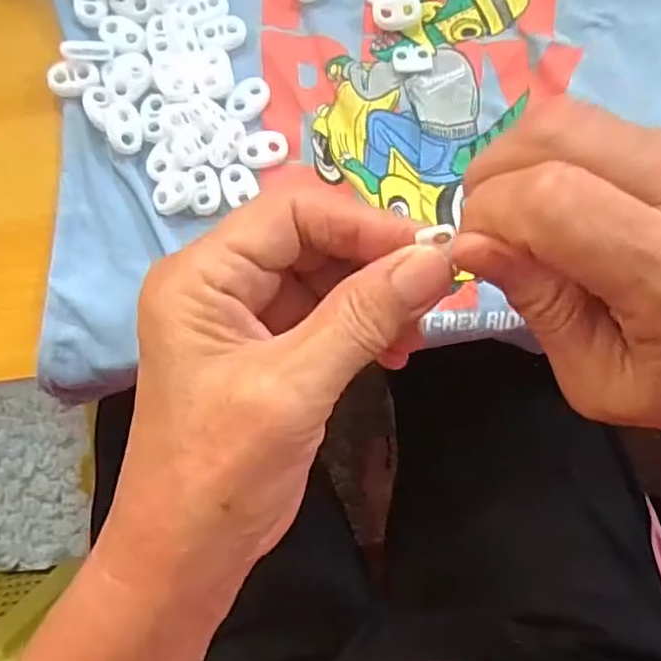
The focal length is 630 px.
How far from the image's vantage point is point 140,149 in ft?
0.929

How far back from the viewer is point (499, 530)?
399mm

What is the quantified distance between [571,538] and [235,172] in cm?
29.6

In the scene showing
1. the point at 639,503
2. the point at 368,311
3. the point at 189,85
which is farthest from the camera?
the point at 639,503

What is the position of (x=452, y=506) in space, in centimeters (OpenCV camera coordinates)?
(7.9, 11.4, 40.8)

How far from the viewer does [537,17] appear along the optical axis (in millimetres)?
295

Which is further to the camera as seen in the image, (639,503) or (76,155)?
(639,503)

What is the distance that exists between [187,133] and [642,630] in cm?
37.5

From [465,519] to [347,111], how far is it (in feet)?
0.864

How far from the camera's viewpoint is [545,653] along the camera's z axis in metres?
0.373

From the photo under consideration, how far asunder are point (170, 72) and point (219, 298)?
156 millimetres

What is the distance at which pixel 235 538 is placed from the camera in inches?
6.80

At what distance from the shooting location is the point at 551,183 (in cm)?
14.9

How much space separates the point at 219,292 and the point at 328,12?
0.618 ft

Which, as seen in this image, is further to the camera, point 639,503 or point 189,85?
point 639,503

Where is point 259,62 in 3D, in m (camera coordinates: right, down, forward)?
(-0.033, -0.126, 0.292)

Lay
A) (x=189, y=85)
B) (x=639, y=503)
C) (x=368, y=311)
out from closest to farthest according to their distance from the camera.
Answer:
(x=368, y=311) → (x=189, y=85) → (x=639, y=503)

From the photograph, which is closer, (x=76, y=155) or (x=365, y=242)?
(x=365, y=242)

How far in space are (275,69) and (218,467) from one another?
203 millimetres

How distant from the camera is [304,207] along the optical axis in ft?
0.585

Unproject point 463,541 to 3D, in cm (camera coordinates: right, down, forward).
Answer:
(8.5, 13.4, 40.2)

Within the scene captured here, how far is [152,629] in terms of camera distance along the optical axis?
17.8 centimetres

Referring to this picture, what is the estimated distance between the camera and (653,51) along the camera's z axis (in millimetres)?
297
